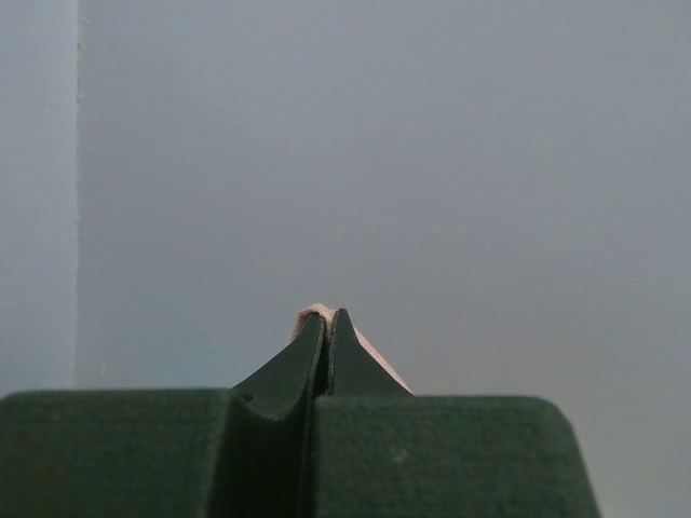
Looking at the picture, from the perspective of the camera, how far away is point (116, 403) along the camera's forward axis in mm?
34

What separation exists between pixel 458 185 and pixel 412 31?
0.476 ft

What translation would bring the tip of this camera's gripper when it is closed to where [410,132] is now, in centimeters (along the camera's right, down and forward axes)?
(6.5, -14.3, 24.7)

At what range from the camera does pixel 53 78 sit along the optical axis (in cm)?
36.1

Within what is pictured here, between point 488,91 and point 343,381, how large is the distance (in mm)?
354

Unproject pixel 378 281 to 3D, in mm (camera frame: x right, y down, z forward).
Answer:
(35, 20, 492)

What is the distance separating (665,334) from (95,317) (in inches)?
28.09

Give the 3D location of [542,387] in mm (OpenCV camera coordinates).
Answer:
(251, 160, 542)

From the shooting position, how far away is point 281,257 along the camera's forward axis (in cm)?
49.2

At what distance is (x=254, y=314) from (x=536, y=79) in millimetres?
399

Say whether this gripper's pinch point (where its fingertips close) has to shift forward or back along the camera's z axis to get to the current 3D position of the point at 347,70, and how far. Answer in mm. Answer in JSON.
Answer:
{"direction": "forward", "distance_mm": 224}

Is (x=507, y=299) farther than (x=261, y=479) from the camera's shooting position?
Yes

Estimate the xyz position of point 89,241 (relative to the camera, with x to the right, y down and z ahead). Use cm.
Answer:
(-31.3, -2.8, 50.6)

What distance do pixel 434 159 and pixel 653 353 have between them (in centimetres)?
35.8

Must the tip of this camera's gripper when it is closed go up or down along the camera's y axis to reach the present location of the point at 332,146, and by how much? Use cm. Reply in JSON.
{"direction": "up", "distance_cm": 13.5}

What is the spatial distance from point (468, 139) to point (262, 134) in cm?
19.8

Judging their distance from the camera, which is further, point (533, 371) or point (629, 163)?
point (533, 371)

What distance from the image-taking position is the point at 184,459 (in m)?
0.031

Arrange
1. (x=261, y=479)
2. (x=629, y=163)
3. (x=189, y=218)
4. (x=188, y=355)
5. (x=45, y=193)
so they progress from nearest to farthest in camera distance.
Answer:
(x=261, y=479) → (x=629, y=163) → (x=45, y=193) → (x=189, y=218) → (x=188, y=355)

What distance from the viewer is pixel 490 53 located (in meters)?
0.350

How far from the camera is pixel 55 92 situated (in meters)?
0.370

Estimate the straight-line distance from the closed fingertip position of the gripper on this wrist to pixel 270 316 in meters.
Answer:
0.399

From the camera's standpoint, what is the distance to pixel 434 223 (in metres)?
0.445

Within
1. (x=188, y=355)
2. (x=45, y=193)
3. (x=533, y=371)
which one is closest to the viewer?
(x=45, y=193)

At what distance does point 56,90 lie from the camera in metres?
0.370

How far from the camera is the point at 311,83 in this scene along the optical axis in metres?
0.383
